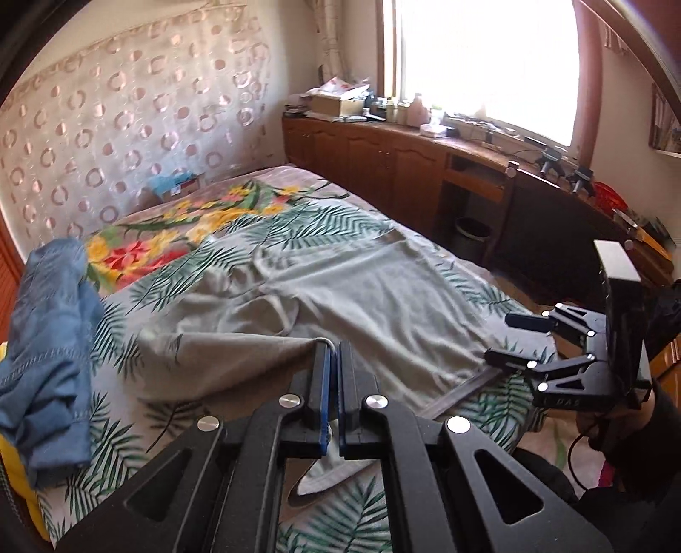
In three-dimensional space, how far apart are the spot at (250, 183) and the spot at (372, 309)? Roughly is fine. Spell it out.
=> One hundred twenty-one centimetres.
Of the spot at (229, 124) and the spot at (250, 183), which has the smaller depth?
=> The spot at (250, 183).
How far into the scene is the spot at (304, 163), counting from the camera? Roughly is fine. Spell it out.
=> One hundred ninety-two centimetres.
